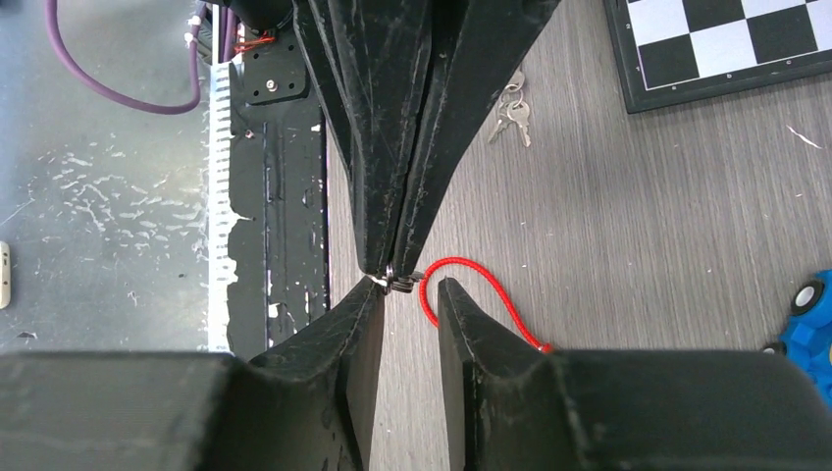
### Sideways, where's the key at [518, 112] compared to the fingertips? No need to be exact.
9 centimeters to the right

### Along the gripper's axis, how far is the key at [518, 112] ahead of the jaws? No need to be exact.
approximately 22 centimeters

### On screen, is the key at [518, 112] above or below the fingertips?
above

